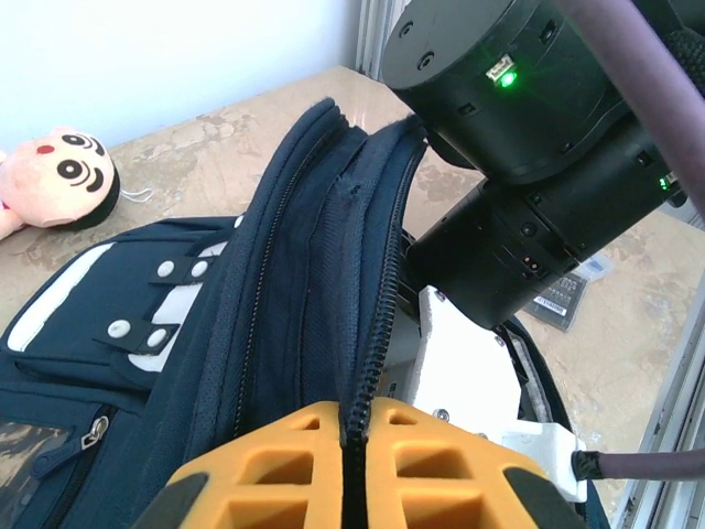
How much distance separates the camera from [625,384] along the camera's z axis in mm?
410

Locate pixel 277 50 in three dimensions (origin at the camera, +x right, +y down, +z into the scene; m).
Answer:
(-0.132, -0.394, 0.794)

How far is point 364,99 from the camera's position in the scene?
77.7 centimetres

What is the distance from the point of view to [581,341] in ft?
1.444

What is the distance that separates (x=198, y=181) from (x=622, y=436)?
0.544 metres

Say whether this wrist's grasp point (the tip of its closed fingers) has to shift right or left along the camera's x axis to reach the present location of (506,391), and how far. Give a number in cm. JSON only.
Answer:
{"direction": "right", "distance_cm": 6.2}

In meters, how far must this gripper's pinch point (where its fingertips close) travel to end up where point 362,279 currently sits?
0.031

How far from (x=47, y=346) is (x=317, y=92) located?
622mm

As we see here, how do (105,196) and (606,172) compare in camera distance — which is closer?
(606,172)

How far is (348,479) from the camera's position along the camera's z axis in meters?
0.071

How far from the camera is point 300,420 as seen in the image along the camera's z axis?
80mm

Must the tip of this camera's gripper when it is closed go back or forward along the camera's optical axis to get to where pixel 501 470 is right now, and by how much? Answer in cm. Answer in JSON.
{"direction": "back", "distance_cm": 3.2}

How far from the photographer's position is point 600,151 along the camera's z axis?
5.69 inches

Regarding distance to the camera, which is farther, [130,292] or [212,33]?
[212,33]

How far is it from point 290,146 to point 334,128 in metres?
0.019

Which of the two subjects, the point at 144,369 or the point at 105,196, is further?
the point at 105,196

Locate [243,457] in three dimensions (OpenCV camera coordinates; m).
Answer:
(-0.016, 0.031, 0.068)

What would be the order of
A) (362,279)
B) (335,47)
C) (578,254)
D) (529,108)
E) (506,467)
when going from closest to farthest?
(506,467), (362,279), (529,108), (578,254), (335,47)

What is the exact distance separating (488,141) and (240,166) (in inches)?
20.05

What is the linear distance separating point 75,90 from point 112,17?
111 millimetres

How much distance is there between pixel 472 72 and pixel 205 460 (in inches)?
4.42

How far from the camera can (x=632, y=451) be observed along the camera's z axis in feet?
1.194

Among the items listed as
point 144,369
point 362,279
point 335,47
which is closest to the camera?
point 362,279

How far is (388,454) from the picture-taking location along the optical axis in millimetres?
67

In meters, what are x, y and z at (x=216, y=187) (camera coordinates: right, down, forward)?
(-0.172, -0.096, 0.559)

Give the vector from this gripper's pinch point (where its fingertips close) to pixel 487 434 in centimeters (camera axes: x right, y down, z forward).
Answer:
(4.8, 2.6, 5.6)

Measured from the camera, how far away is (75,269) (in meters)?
0.360
